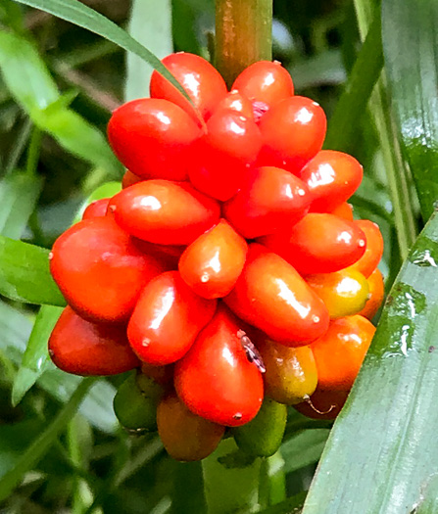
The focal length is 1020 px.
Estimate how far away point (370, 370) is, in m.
0.131
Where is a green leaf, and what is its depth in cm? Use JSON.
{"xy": [357, 91], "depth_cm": 17.0}
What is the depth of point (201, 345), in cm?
13.0
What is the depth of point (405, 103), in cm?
15.7
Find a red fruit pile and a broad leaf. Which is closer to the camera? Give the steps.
Red fruit pile: pixel (222, 253), depth ≈ 12.6 cm
Broad leaf: pixel (35, 352), depth ≈ 16.0 cm
Depths: 12.6 < 16.0
Answer: red fruit pile
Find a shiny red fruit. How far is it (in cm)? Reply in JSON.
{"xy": [219, 375], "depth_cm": 12.8}
